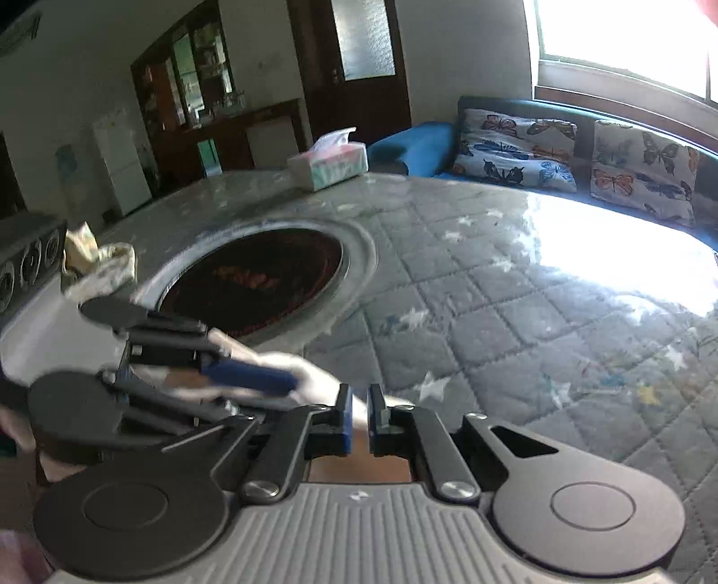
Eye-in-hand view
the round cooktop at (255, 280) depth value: 0.36 metres
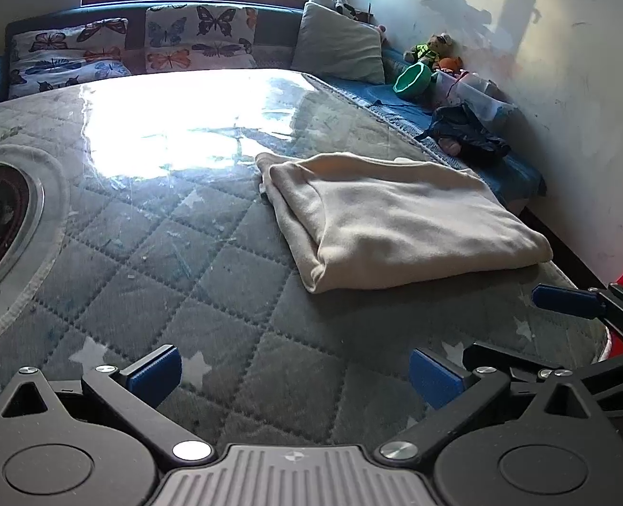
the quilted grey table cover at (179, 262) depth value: 0.23 metres
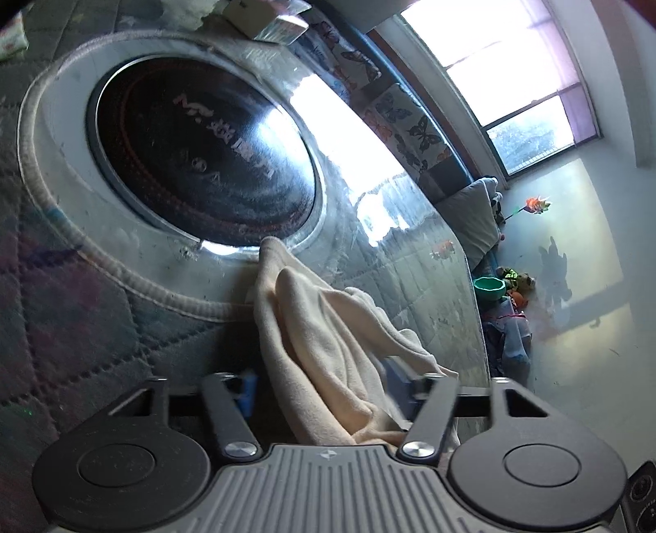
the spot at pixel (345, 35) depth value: 1.29 metres
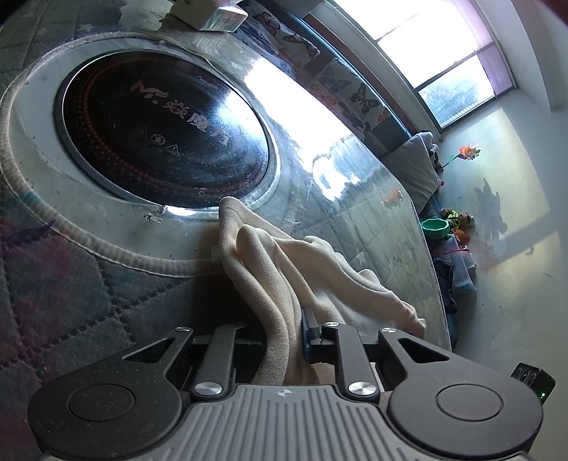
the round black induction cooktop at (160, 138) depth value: 0.18 metres
